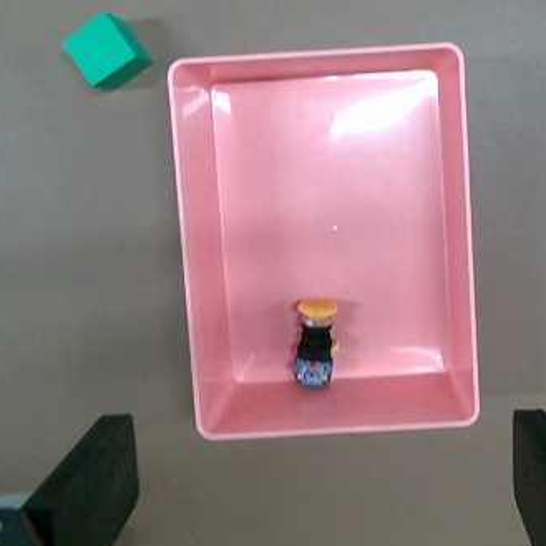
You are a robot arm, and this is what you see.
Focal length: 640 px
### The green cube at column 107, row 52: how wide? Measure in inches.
2.3 in.

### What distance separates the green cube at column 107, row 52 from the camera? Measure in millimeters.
567 mm.

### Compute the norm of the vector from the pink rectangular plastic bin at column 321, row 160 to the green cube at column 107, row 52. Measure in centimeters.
21.5 cm.

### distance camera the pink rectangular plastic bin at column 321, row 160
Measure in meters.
0.623 m.

